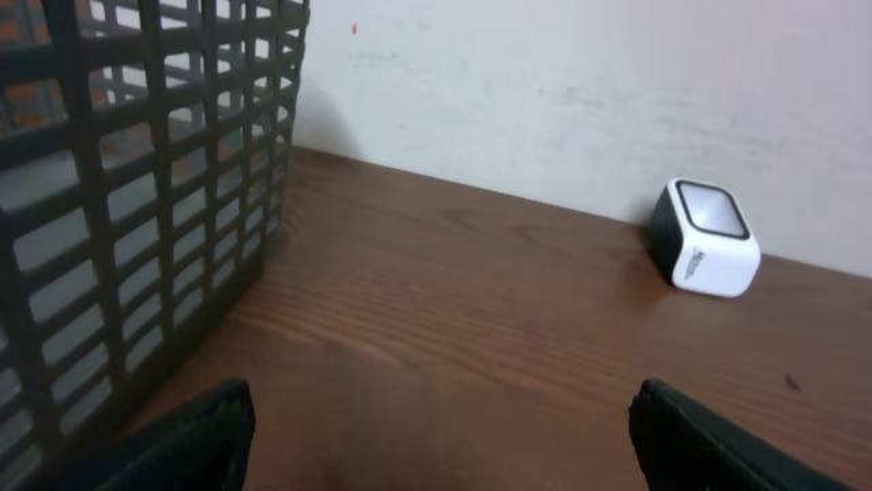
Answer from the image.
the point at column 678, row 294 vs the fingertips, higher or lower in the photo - Higher
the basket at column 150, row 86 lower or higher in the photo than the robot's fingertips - Higher
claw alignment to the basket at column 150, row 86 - Left by 11.4 centimeters, then up by 5.3 centimeters
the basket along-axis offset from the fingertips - 11.2 centimeters
